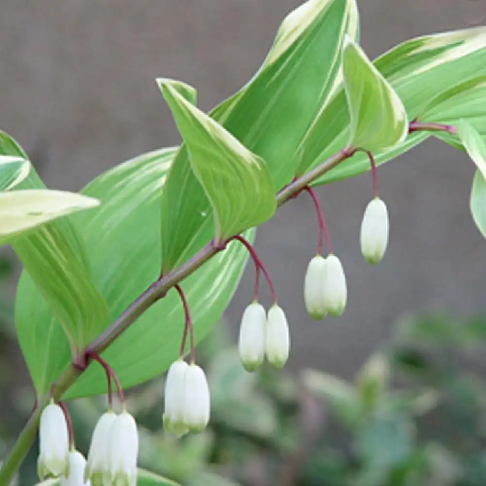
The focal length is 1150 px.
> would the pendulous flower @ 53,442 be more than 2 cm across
No.
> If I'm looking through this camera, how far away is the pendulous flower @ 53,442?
34.6 cm.
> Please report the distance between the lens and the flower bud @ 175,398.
33.6 cm.
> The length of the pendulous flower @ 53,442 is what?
2.2 cm.
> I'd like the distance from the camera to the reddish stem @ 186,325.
34.3 cm.
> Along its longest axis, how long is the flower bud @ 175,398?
2.2 cm.
